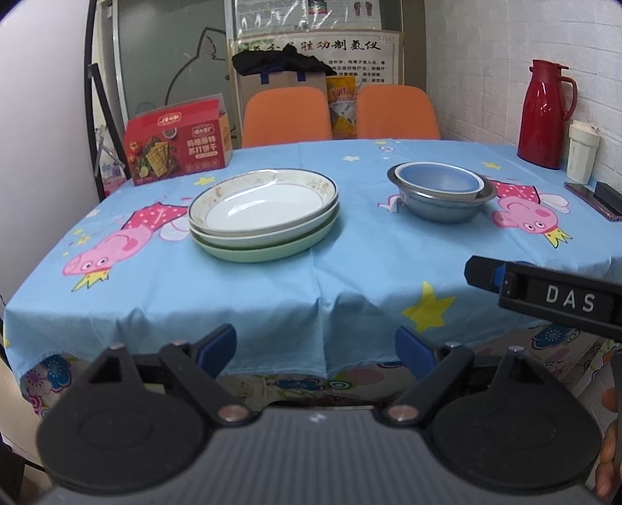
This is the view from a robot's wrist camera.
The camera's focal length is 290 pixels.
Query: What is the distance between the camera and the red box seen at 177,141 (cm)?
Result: 52.6 cm
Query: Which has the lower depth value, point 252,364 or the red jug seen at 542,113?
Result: Point 252,364
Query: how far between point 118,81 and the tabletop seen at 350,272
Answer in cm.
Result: 200.6 cm
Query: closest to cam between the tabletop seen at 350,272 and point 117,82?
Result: The tabletop seen at 350,272
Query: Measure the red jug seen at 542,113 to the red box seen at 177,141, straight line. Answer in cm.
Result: 88.6 cm
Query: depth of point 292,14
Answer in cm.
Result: 114.4 cm
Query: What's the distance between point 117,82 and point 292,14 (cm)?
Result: 116.7 cm
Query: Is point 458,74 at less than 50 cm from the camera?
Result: Nope
